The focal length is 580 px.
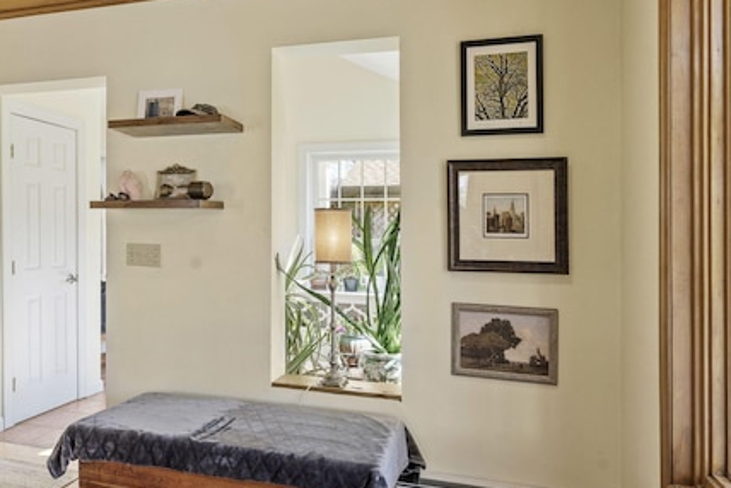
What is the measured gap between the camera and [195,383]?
2828mm

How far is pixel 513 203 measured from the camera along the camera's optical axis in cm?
246

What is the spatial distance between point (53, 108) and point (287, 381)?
2695mm

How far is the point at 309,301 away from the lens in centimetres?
319

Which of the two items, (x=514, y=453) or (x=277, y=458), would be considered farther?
(x=514, y=453)

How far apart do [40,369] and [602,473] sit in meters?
3.53

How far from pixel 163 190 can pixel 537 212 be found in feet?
5.72

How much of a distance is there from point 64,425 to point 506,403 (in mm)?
2902

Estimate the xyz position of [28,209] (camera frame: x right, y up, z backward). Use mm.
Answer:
(-2279, 237, -3709)

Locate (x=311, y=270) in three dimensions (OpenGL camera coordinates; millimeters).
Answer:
(-344, -165, -3622)

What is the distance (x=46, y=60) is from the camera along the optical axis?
3.02 meters

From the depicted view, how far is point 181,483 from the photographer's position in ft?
7.03

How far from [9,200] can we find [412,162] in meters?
2.67

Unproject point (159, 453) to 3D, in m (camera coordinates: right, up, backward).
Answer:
(-0.78, -0.79, -2.14)

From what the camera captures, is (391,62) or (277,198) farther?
(391,62)

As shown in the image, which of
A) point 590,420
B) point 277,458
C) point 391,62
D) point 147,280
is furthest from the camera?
point 391,62

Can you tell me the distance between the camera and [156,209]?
277cm

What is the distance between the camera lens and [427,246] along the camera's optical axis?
2.56 meters

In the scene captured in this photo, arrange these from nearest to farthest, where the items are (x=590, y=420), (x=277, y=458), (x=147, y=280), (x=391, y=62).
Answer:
(x=277, y=458), (x=590, y=420), (x=147, y=280), (x=391, y=62)

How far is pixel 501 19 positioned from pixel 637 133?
0.78m

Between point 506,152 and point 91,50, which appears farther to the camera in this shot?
point 91,50

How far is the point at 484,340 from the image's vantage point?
2511 mm

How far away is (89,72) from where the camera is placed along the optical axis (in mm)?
2946
